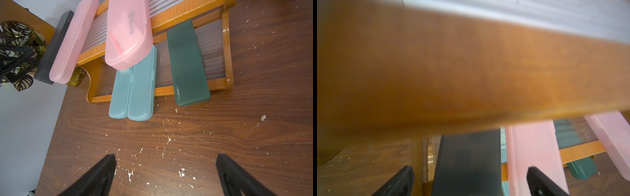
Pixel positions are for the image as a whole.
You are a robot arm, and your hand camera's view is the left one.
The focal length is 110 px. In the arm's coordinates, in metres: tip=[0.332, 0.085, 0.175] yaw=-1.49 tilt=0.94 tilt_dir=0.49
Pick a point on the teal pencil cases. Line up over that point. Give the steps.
Teal pencil cases: at (142, 81)
Going straight down, the gripper lands at: (199, 152)
Offset right in the picture: about -0.122 m
Offset up in the picture: about 0.164 m
Picture right, in the arm's axes = (cos(yaw), sin(yaw)) = (cos(-1.49), sin(-1.49)) = (0.081, -0.997)
Picture up, in the arm's axes = (-sin(yaw), cos(yaw)) = (0.997, 0.081)
Move = offset right * picture right + offset up * picture up = -0.122 * (0.081, -0.997) + 0.164 * (0.997, 0.081) = (0.154, 0.135) m
New position = tip + move = (0.332, 0.085) + (0.154, 0.135) = (0.486, 0.220) m
Length of the move = sqrt(0.154^2 + 0.135^2) = 0.205 m
Lined up before moving (within 0.02 m)? 0.205 >= 0.02, so no
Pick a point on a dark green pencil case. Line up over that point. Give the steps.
Dark green pencil case: at (188, 67)
Going straight down, the gripper lands at: (199, 152)
Offset right in the picture: about 0.007 m (measured parallel to the ground, though from here the point appears left of the landing spot)
Offset up in the picture: about 0.157 m
Picture right, in the arm's axes = (cos(yaw), sin(yaw)) = (cos(-1.49), sin(-1.49)) = (0.081, -0.997)
Picture up, in the arm's axes = (-sin(yaw), cos(yaw)) = (0.997, 0.081)
Move = offset right * picture right + offset up * picture up = 0.007 * (0.081, -0.997) + 0.157 * (0.997, 0.081) = (0.157, 0.006) m
New position = tip + move = (0.332, 0.085) + (0.157, 0.006) = (0.489, 0.091) m
Length of the move = sqrt(0.157^2 + 0.006^2) = 0.157 m
Lined up before moving (within 0.02 m)? 0.157 >= 0.02, so no
